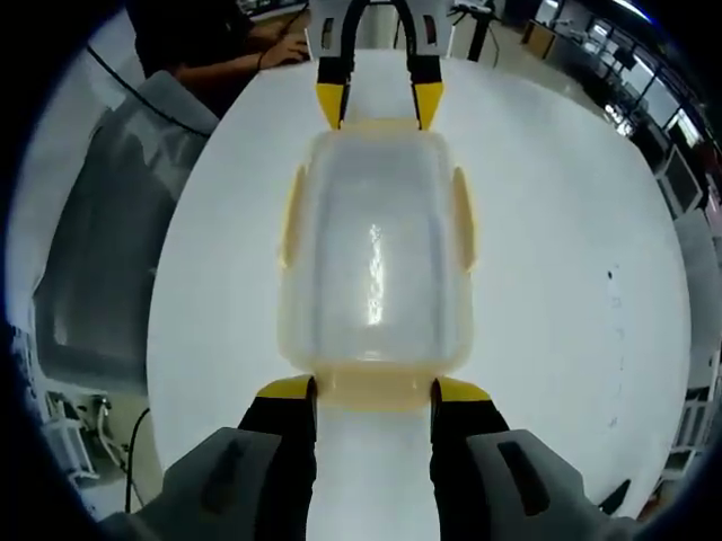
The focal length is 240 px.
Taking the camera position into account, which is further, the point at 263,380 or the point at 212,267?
the point at 212,267

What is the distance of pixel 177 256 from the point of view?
8.42 inches

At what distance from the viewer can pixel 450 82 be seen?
0.979 ft

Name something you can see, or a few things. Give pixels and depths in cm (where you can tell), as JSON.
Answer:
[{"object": "person", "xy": [226, 45]}, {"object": "container", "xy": [375, 259], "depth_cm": 18.9}]

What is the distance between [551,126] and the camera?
27.8 centimetres

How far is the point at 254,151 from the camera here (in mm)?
252

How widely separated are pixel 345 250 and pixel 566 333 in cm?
24.1

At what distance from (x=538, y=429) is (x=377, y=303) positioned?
21.4 cm

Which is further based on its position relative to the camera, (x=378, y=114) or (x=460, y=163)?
(x=378, y=114)

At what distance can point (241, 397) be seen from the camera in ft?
0.571

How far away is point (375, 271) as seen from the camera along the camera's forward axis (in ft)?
0.608

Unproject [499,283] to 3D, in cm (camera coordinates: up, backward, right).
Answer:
(-0.9, -20.0, 11.9)

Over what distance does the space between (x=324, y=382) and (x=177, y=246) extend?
25.0 cm

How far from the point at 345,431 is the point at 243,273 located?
6.71 inches

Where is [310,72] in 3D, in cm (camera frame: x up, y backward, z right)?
(37.0, -31.3, -11.0)

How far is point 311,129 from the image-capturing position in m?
0.259

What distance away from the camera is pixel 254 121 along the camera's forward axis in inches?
10.74

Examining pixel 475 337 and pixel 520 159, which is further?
pixel 520 159
